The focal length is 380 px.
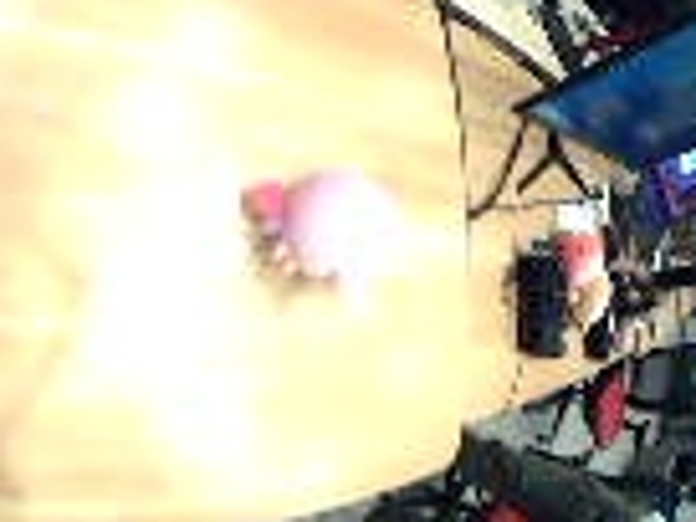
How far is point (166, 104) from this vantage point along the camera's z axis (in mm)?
319

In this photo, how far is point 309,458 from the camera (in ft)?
1.341

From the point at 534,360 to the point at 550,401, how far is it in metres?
1.547

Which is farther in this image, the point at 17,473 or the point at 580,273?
the point at 580,273

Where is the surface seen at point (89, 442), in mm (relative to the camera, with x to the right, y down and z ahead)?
(-209, 169, 275)

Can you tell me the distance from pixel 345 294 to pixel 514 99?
2.292 ft

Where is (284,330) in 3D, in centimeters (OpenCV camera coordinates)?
(-6.2, 7.1, 39.2)

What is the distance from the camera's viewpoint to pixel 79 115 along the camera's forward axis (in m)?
0.269

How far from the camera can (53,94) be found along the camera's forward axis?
0.830 ft

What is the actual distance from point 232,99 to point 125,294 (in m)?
0.223

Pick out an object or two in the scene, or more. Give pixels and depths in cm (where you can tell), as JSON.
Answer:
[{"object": "long light wooden counter", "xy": [17, 135], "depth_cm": 23.6}, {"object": "monitor", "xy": [647, 84]}]

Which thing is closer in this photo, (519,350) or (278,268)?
(278,268)

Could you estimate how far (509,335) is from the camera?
2.366ft

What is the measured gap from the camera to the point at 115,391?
0.291 meters

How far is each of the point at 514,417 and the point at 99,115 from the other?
2252 millimetres

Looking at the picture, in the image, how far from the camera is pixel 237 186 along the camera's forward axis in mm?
364

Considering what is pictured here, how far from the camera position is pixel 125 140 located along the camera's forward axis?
296 mm
